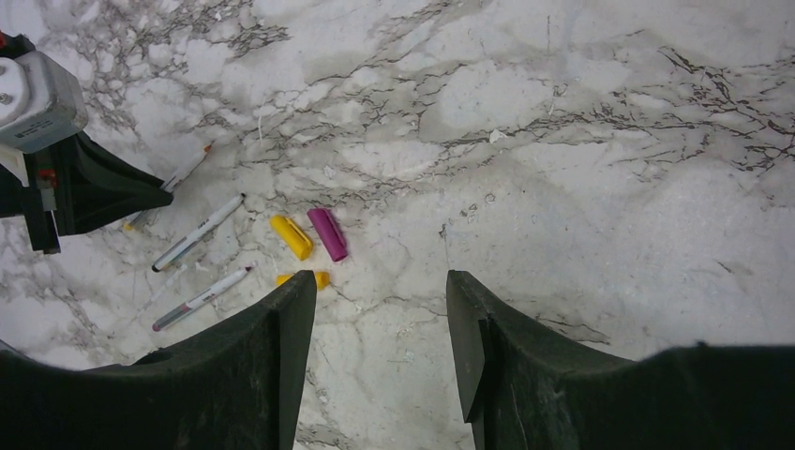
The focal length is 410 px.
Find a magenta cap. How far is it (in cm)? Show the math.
Position in the image: (322, 217)
Edges: (316, 208), (343, 258)
Apparent span = √((343 - 316)² + (258 - 208)²) = 57 px
True span ≈ 4.1 cm
Distance from the camera = focal length × true span / apparent span = 410 × 4.1 / 57 = 29.5 cm
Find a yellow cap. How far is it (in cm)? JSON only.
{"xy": [288, 230], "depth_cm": 30.2}
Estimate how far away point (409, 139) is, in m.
0.270
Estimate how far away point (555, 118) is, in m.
0.229
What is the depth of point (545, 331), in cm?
8.9
